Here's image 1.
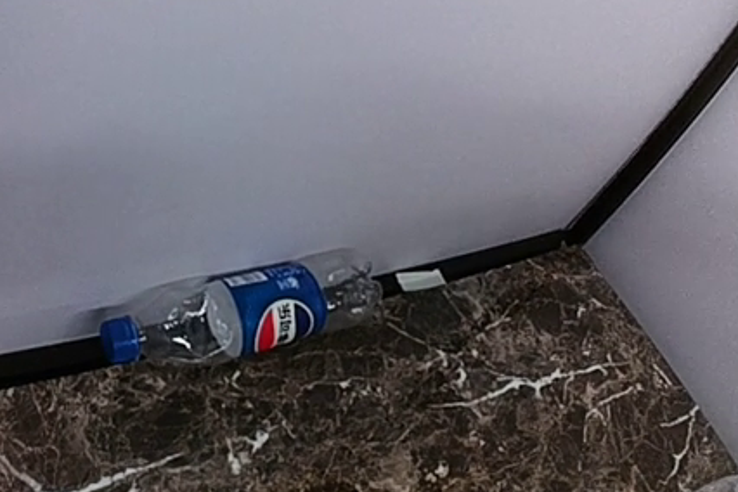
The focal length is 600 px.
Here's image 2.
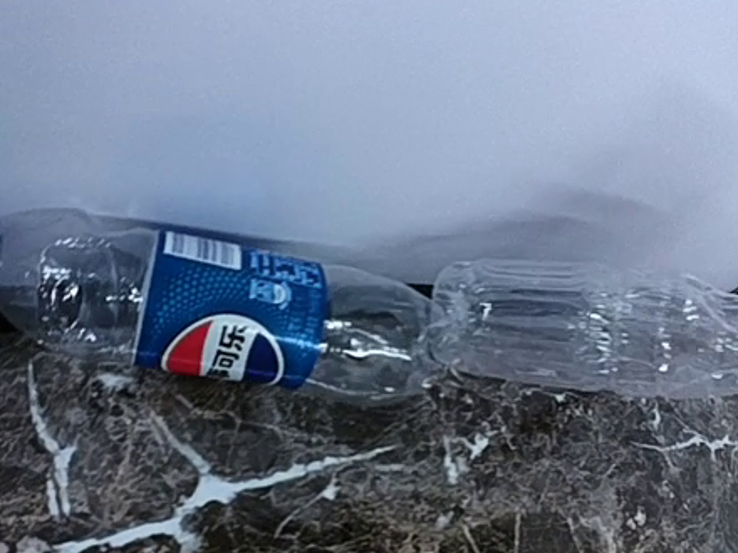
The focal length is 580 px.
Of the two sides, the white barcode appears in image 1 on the left.
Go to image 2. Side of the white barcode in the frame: left.
